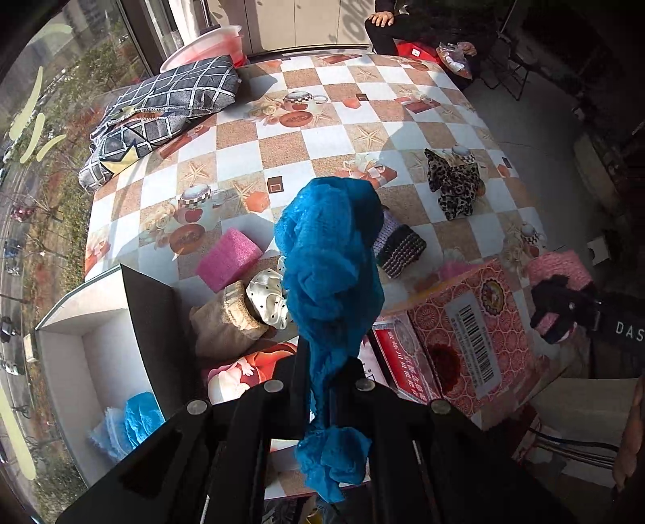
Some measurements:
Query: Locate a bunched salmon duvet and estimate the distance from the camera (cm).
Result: I can't answer that: there isn't a bunched salmon duvet in the photo.
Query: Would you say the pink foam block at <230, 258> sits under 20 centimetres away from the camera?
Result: no
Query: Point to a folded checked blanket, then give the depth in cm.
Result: <169, 104>, 26 centimetres
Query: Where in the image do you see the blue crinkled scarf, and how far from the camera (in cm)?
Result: <330, 262>, 7 centimetres
